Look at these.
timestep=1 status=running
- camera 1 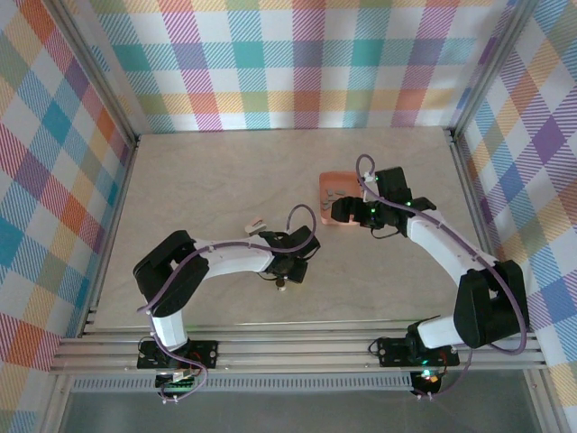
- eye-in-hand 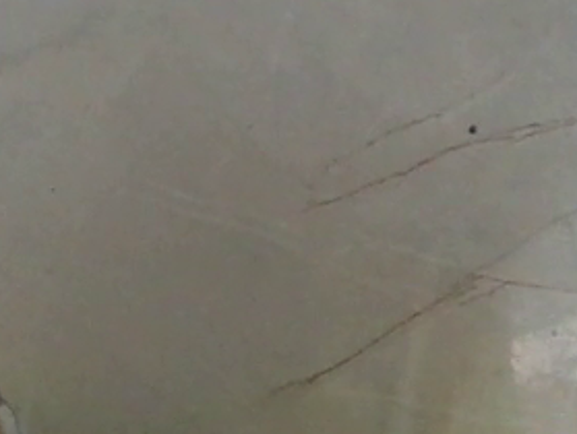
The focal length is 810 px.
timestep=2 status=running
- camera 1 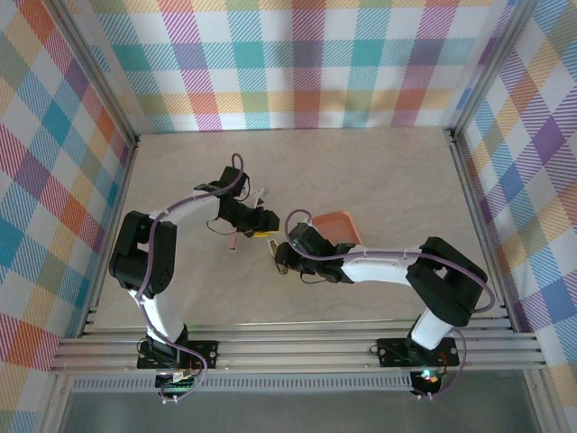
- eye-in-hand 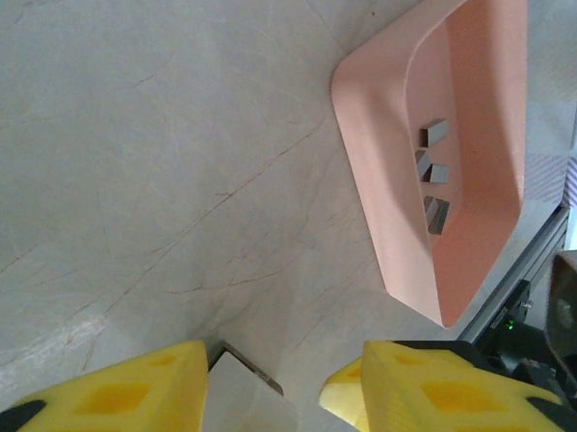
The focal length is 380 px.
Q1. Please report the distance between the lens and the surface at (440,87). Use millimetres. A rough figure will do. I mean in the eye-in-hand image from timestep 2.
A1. 251

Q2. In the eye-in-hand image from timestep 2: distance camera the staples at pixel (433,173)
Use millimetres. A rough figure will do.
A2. 261

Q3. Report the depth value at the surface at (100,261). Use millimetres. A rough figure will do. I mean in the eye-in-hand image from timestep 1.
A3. 88

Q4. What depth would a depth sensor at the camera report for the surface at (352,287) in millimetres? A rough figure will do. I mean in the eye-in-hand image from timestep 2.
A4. 232

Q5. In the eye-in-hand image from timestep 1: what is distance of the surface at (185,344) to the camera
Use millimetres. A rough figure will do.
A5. 91

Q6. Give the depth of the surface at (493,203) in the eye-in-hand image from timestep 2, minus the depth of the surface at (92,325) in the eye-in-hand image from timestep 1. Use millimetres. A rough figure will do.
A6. 210

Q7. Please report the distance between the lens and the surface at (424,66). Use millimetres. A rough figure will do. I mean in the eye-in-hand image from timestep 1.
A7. 88

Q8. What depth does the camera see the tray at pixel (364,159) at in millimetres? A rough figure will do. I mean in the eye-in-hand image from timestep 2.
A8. 194

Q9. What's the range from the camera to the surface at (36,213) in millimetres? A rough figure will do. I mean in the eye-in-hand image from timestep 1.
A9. 86

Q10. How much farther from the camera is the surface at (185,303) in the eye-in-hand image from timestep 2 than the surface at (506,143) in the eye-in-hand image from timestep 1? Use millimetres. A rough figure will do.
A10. 59

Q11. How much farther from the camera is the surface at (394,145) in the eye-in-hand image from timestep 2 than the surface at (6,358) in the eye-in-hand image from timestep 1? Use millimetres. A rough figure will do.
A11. 84

